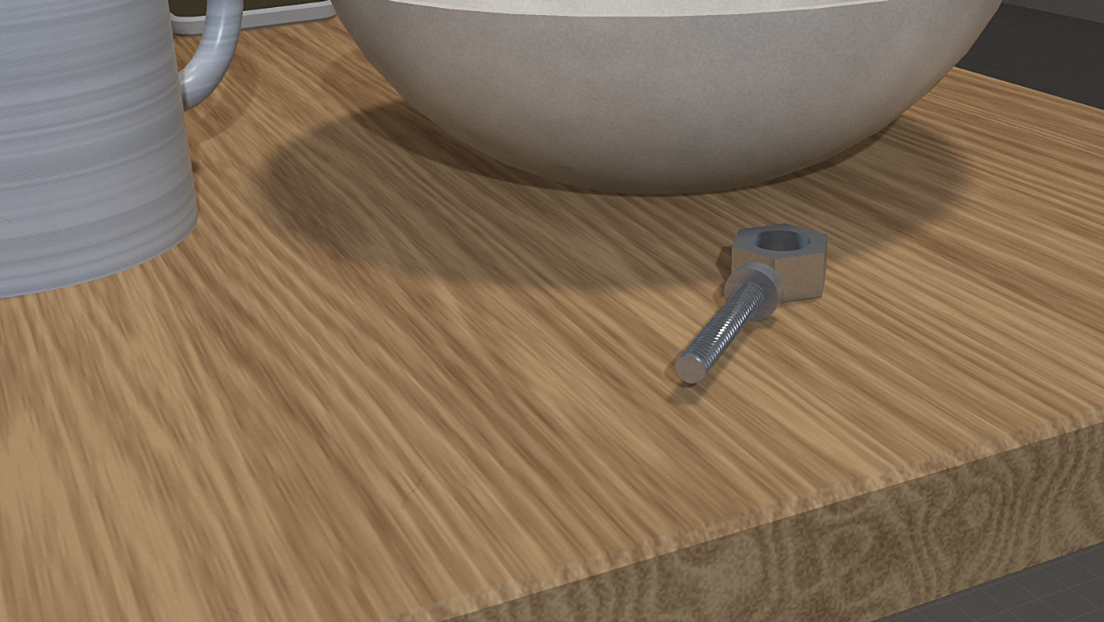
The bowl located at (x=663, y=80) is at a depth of 0.29 meters.
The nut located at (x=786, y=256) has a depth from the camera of 0.28 meters.
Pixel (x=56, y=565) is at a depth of 0.20 meters.
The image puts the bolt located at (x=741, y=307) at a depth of 0.26 meters.
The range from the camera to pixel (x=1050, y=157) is 0.37 meters.
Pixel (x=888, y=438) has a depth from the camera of 0.23 meters.
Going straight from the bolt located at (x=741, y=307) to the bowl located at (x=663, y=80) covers 0.06 meters.
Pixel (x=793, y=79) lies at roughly 0.30 meters from the camera.
